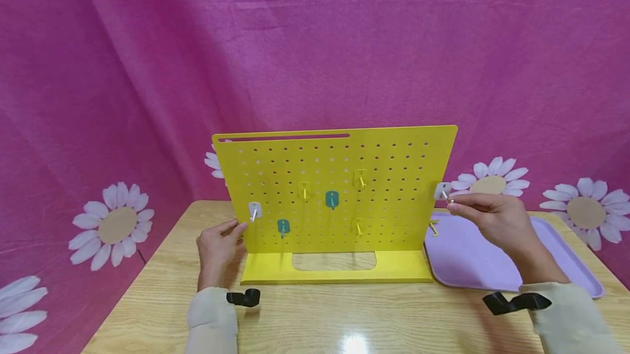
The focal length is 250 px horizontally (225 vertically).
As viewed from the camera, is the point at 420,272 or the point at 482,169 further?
the point at 482,169

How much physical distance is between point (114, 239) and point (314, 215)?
15.03 inches

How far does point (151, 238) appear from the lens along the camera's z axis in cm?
58.1

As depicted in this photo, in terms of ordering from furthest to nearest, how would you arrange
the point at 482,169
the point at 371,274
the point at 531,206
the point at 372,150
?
1. the point at 531,206
2. the point at 482,169
3. the point at 371,274
4. the point at 372,150

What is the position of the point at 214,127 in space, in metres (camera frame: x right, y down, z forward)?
(-0.226, -0.123, 0.569)

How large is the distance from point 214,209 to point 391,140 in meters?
0.532

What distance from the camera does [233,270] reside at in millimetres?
556

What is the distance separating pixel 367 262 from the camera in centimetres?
56.3

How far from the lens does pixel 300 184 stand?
474 millimetres

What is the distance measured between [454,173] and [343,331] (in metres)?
0.453

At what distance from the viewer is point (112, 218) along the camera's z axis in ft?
1.491

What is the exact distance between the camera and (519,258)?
0.350 metres

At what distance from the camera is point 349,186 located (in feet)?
1.565

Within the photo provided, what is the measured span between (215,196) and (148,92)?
1.137 feet

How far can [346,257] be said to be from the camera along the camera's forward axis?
0.575 meters

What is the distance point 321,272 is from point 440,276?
24.5cm

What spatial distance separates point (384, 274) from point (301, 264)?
0.585 ft

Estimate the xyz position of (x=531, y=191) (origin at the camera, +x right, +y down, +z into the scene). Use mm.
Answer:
(530, 40, 632)

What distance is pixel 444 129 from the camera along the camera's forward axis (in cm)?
41.0

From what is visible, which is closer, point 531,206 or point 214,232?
point 214,232

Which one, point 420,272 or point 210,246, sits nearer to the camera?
point 210,246

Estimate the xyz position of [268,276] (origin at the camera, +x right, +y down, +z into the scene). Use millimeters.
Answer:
(-100, 236, 539)

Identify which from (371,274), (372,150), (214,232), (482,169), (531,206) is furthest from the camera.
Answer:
(531,206)
